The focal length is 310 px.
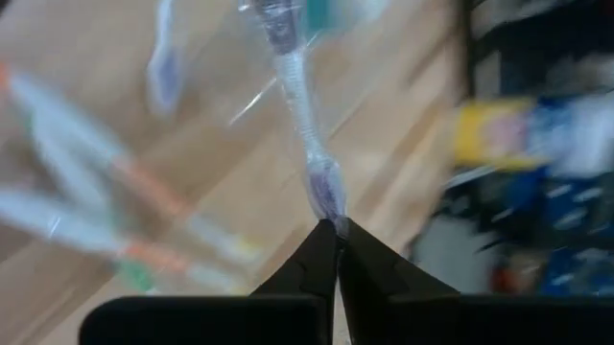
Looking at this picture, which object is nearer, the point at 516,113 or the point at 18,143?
the point at 18,143

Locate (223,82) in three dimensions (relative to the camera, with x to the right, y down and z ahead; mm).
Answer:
(-57, -62, 207)

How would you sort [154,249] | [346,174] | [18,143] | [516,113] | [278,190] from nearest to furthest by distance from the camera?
[18,143] < [154,249] < [278,190] < [346,174] < [516,113]

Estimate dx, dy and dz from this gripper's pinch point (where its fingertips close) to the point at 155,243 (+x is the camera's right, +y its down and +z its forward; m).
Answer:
(-0.102, 0.022, 0.075)

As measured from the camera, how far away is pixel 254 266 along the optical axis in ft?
0.828

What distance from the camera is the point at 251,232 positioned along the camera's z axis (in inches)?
9.62

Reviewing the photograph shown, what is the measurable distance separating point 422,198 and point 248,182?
351 mm

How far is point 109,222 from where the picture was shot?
16.5 cm

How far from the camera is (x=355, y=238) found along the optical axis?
0.286 ft

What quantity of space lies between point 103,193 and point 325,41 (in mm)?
212

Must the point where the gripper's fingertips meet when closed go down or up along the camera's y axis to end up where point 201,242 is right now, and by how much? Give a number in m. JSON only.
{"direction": "down", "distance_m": 0.026}

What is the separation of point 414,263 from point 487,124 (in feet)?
0.827

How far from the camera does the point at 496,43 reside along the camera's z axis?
0.508m

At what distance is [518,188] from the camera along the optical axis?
69.0cm

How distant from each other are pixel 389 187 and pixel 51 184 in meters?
0.348

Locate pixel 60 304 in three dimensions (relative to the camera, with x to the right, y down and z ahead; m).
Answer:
(-0.126, 0.066, 0.156)

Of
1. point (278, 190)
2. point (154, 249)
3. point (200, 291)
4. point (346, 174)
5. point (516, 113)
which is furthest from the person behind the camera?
point (516, 113)

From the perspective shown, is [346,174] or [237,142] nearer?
[237,142]

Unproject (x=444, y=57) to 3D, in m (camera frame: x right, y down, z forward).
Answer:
(0.213, -0.184, 0.484)

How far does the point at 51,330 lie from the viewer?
155 mm

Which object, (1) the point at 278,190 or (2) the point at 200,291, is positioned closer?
(2) the point at 200,291

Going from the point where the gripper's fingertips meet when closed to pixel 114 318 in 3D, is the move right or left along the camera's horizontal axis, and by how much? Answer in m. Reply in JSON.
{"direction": "left", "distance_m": 0.032}

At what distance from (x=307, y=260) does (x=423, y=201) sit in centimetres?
46.8

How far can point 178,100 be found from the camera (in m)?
0.187

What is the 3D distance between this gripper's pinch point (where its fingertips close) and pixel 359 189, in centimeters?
24.7

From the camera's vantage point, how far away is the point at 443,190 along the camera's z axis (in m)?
0.571

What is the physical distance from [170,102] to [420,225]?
44.0 centimetres
